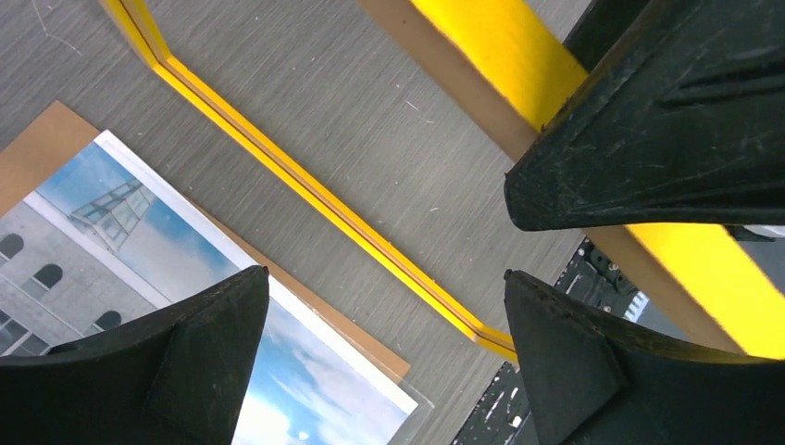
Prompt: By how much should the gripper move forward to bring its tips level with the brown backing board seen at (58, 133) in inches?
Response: 7.5 inches

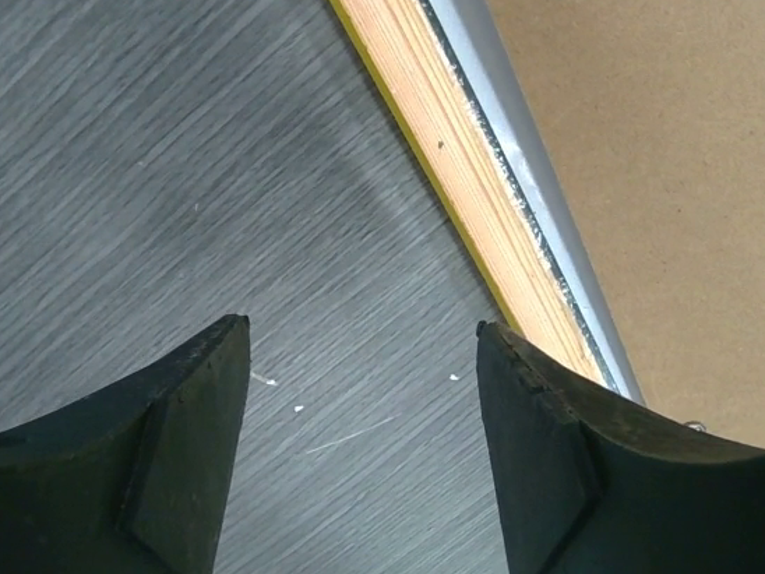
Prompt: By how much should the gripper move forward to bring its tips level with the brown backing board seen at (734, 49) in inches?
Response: 3.3 inches

